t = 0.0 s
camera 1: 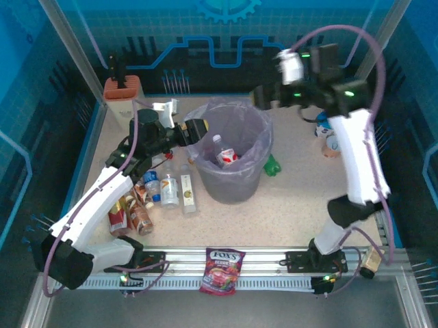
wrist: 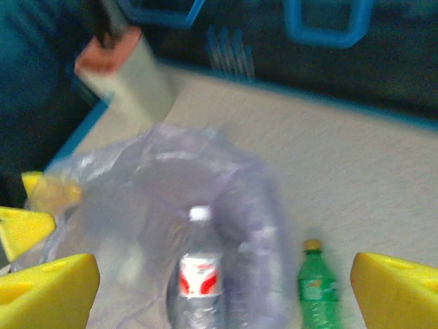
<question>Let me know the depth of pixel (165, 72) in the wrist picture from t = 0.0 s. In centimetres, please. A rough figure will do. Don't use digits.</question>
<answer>Eighty-one centimetres</answer>
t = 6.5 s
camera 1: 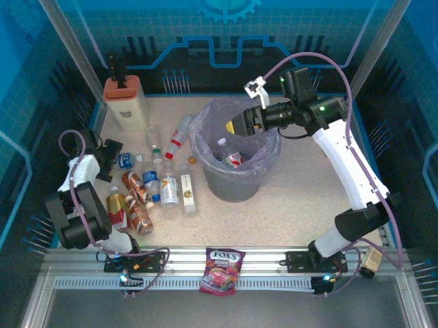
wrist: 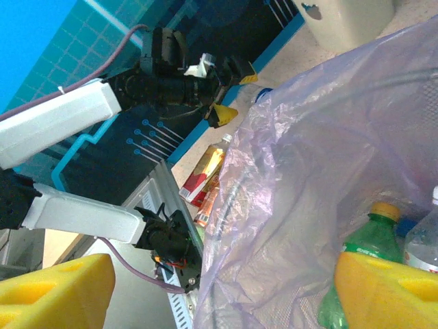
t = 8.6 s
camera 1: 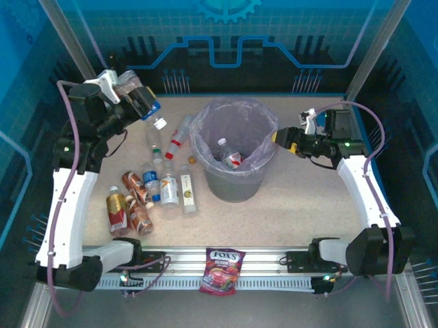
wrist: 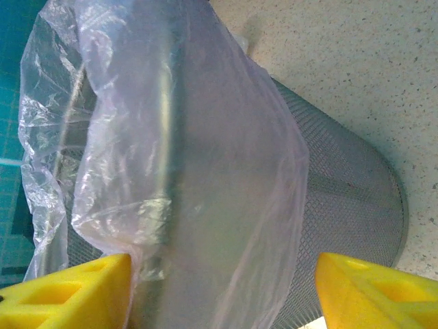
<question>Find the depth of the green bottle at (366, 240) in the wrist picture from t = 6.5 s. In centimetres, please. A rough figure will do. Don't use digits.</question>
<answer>Thirty centimetres</answer>
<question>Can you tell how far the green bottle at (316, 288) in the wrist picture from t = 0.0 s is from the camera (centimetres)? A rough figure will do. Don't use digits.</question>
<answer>Forty centimetres</answer>
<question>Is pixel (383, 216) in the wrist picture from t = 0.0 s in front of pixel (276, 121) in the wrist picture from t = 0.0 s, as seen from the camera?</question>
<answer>Yes</answer>
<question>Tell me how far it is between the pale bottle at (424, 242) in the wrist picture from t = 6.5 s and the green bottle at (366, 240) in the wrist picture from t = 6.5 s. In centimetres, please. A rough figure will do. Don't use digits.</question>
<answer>Five centimetres</answer>
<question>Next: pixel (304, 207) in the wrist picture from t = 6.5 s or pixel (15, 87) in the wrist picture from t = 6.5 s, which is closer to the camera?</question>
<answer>Pixel (304, 207) in the wrist picture from t = 6.5 s</answer>
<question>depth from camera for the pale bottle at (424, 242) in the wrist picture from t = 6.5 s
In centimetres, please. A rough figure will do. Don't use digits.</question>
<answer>Twenty-seven centimetres</answer>
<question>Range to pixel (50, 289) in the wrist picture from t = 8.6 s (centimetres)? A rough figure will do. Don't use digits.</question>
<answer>Seven centimetres</answer>
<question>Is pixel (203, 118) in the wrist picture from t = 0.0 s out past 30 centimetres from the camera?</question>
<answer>Yes</answer>
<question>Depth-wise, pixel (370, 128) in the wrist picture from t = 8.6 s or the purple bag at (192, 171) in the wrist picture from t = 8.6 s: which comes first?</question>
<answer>The purple bag at (192, 171) in the wrist picture from t = 8.6 s</answer>
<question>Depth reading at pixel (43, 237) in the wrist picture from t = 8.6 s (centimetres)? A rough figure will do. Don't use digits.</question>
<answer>Twenty-five centimetres</answer>
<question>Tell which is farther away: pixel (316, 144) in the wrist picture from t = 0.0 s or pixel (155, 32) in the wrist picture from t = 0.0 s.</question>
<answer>Pixel (155, 32) in the wrist picture from t = 0.0 s</answer>
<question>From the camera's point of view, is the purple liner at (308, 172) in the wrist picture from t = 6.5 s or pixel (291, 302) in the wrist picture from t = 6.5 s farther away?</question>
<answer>Pixel (291, 302) in the wrist picture from t = 6.5 s</answer>
